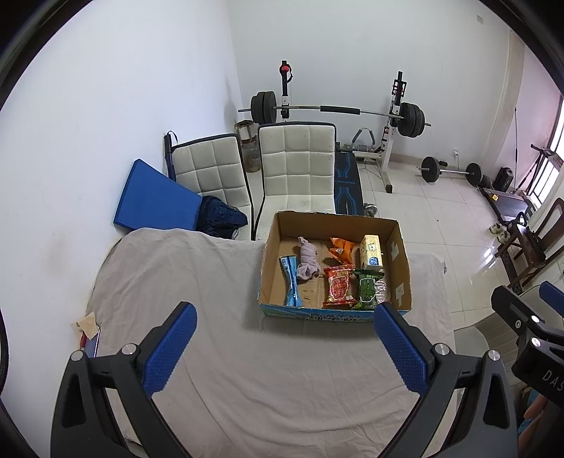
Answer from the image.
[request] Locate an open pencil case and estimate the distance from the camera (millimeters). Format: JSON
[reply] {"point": null, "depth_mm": null}
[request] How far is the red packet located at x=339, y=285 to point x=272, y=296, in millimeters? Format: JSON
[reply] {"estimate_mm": 174}
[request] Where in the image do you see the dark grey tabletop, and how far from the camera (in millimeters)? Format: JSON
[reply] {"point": null, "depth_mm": null}
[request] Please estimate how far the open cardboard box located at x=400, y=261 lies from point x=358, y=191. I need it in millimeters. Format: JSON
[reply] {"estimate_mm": 1251}
